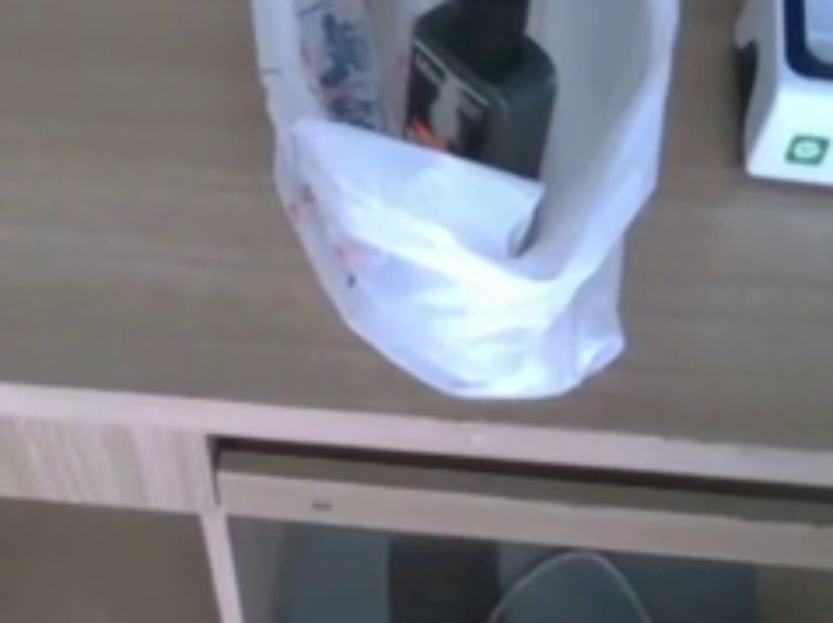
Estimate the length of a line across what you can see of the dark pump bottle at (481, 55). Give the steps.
True size ≈ 6.1 cm
Edges: (415, 40), (555, 72)
Size in pixels = sqrt((555 - 415)^2 + (72 - 40)^2) = 144 px
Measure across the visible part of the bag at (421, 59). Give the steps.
True size ≈ 17.8 cm
Edges: (260, 59), (670, 59)
Size in pixels = 670 - 260 = 410 px
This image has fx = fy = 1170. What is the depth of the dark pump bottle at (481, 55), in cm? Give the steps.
Distance from the camera = focal length * true size / size in pixels = 1170 * 6.1 / 144 = 49.6 cm
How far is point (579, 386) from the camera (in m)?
0.49
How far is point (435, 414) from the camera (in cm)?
50.7
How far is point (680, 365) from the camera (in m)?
0.53
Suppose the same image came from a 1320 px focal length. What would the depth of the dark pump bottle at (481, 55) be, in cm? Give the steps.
Distance from the camera = focal length * true size / size in pixels = 1320 * 6.1 / 144 = 55.9 cm
